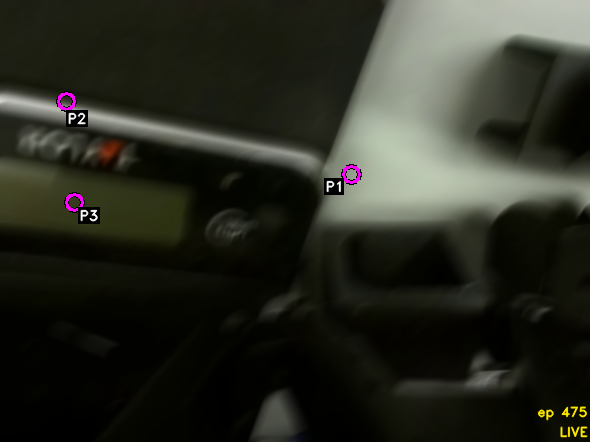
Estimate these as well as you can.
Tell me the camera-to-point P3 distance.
approx. 0.135m
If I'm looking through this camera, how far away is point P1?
approx. 0.178m
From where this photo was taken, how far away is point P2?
approx. 0.127m
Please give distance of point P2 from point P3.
approx. 0.029m
